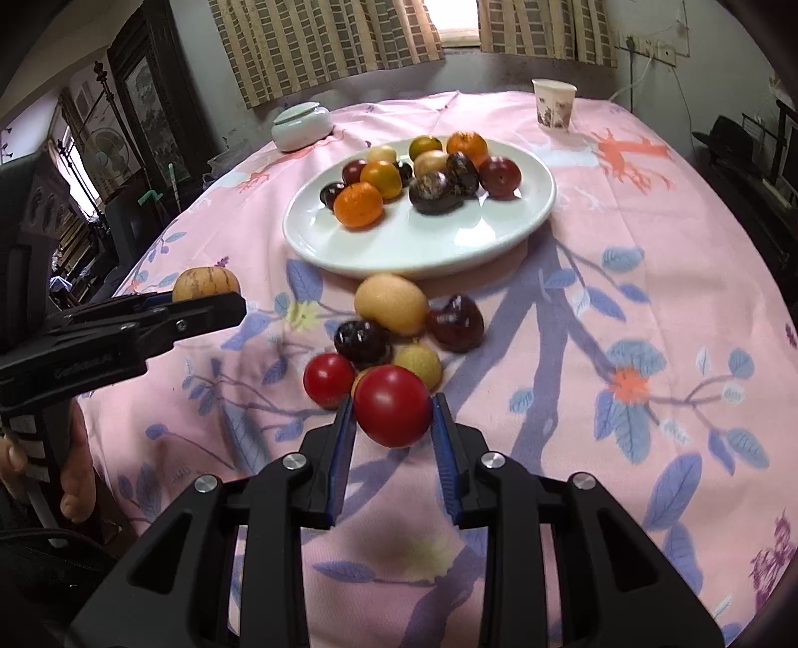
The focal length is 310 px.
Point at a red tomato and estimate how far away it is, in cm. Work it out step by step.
Pixel: (392, 399)
Endpoints: (393, 365), (393, 447)
Size in pixels = 447 - 365 = 82 px
Actual size ~ 3.1 cm
Depth = focal length * actual size / size in pixels = 310 * 3.1 / 82 = 11.7 cm
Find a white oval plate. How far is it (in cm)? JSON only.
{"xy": [411, 243], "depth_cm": 24.6}
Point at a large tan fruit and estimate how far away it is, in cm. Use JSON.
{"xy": [198, 282], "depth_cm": 13.6}
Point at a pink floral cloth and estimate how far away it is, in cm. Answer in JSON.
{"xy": [638, 356], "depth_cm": 14.1}
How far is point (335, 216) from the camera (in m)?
0.271
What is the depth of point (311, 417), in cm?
17.1
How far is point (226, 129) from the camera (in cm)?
125.7
